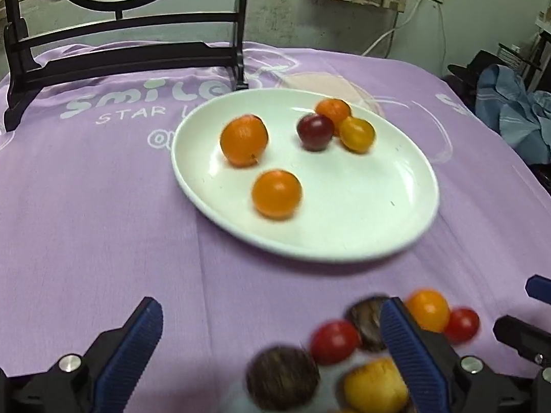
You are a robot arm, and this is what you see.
**Question:** Suppose the left side of the image were blacked out. Would the part of the black stand at [27, 76] be hidden?
**Answer:** yes

**Question:** Lowering the maximum range of a depth filter until one of the olive-brown round fruit at [282, 376] or the orange at [243, 140] is dropped, which goes first?
**Answer:** the orange

**Question:** A card covers exactly one half of the image, right or left. Which half must it be if the part of the black stand at [27, 76] is hidden?
**Answer:** left

